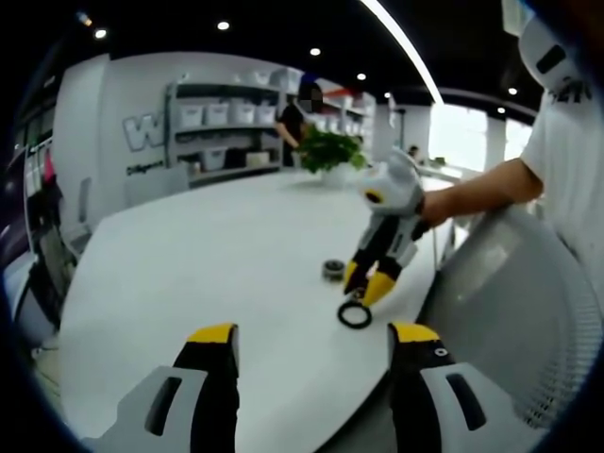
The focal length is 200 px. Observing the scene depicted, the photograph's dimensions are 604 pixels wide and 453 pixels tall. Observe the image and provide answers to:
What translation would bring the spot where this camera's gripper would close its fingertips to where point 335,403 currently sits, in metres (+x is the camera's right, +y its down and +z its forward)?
(0.023, 0.108, 0.027)

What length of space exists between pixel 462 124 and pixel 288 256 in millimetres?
5380

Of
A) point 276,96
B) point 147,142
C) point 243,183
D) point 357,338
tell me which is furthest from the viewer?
point 276,96

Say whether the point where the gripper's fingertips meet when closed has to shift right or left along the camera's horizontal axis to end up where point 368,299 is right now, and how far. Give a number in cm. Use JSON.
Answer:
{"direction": "right", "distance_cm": 7.0}

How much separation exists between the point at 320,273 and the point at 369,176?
0.613ft

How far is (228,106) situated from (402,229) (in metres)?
2.47

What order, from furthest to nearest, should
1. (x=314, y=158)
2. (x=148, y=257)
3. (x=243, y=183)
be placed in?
(x=243, y=183), (x=314, y=158), (x=148, y=257)

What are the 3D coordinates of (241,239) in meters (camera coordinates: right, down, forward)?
(-0.161, 0.016, 0.461)

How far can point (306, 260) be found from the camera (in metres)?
0.38

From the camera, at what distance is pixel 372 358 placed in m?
0.19

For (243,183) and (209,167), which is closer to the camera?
(243,183)

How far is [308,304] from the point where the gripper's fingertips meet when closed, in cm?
16.6

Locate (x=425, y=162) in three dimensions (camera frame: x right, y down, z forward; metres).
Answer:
(2.422, -1.454, 3.502)

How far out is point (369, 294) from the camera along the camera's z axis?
0.23 metres

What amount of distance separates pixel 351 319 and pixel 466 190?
10.90 inches

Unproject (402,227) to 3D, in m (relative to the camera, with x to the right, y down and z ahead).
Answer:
(0.120, -0.006, 0.238)

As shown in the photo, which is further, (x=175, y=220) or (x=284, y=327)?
(x=175, y=220)

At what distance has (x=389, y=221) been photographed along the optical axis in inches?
10.63

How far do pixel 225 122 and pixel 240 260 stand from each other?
2157 mm

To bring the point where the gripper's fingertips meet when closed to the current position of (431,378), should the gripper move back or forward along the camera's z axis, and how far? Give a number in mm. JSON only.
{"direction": "back", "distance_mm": 67}

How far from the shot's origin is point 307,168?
3.184 feet

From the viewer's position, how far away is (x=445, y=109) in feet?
11.12

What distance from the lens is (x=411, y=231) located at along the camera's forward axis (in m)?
0.23

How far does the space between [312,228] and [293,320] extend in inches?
11.83

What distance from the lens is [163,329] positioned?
201 millimetres

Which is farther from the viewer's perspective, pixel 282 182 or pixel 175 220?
pixel 282 182

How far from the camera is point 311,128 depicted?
96.6 centimetres
